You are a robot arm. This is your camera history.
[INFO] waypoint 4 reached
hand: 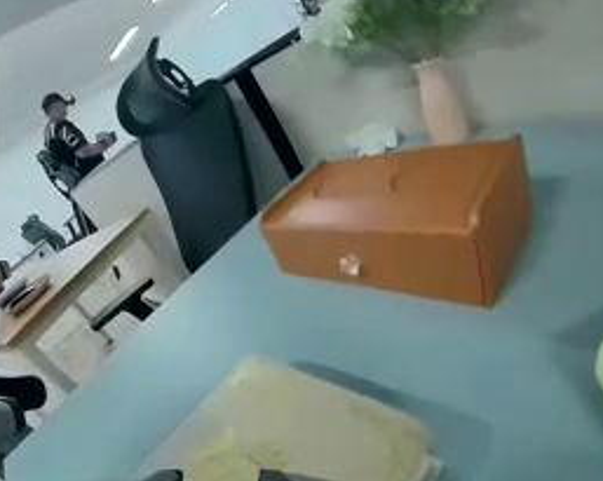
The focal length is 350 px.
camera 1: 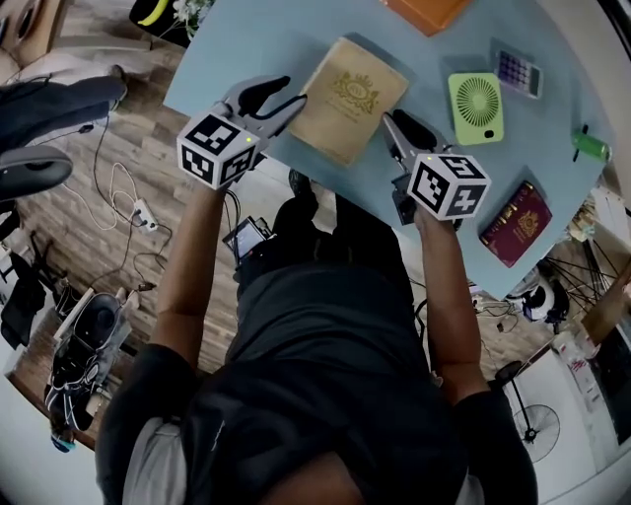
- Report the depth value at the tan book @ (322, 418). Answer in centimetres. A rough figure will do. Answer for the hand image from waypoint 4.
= 19
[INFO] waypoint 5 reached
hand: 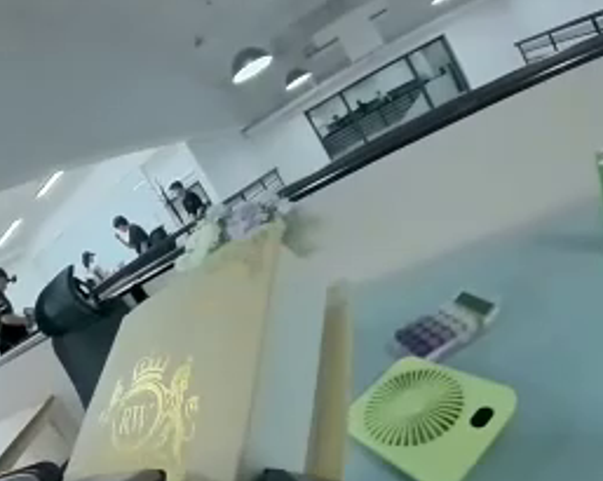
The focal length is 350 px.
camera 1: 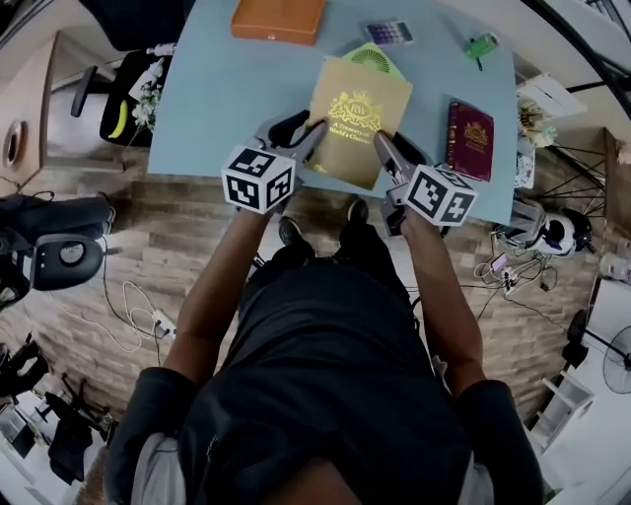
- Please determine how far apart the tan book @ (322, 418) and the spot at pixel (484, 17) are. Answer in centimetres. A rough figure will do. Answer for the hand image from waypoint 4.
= 55
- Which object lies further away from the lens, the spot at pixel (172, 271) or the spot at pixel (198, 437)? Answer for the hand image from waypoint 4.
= spot at pixel (172, 271)
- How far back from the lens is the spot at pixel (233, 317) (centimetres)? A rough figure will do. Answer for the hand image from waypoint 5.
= 12
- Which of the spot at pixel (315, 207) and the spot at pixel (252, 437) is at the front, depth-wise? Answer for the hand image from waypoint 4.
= spot at pixel (252, 437)
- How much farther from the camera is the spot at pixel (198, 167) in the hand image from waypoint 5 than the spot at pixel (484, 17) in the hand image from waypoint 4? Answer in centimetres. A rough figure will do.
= 480
